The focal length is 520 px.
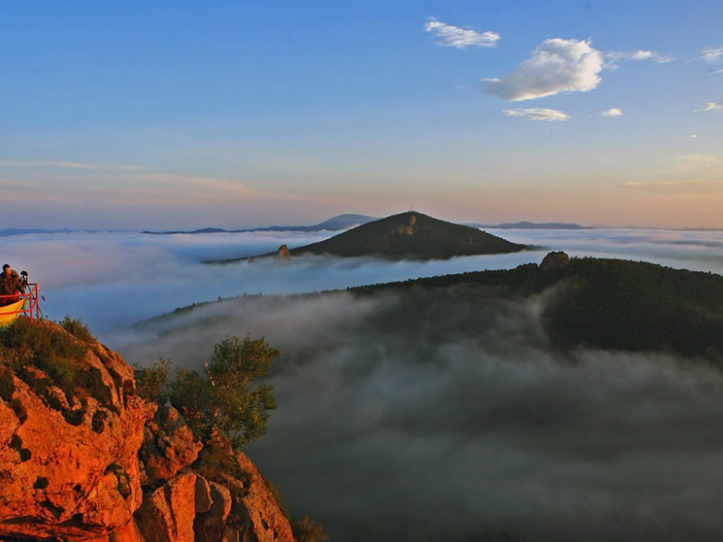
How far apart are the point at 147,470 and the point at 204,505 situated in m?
4.00

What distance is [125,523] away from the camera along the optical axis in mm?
23243

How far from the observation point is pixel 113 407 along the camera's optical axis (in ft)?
76.4

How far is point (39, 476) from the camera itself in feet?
63.4

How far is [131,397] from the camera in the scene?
25.5 metres

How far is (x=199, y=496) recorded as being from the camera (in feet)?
95.3

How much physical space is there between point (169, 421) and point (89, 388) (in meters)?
8.47

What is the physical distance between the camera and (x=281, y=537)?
35.5m

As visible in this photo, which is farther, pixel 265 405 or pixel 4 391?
pixel 265 405

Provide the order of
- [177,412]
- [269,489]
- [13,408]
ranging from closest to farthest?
[13,408] → [177,412] → [269,489]

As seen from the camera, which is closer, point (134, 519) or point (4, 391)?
point (4, 391)

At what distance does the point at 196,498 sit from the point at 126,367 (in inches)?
328

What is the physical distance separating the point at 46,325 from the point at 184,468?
1173 centimetres

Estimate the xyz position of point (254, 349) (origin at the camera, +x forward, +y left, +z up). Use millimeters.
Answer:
(41663, 8782, -6237)

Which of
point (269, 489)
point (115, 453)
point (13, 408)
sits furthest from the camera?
point (269, 489)

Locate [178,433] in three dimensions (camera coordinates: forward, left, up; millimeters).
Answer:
(29993, 10655, -9299)

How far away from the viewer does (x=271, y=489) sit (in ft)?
133

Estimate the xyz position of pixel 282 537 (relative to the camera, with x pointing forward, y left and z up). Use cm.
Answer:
(3569, 564, -1818)

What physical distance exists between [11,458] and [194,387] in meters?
17.8

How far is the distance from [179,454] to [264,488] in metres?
9.42

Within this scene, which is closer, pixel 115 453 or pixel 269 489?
pixel 115 453

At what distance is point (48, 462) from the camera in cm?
1976

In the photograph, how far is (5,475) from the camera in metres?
18.3
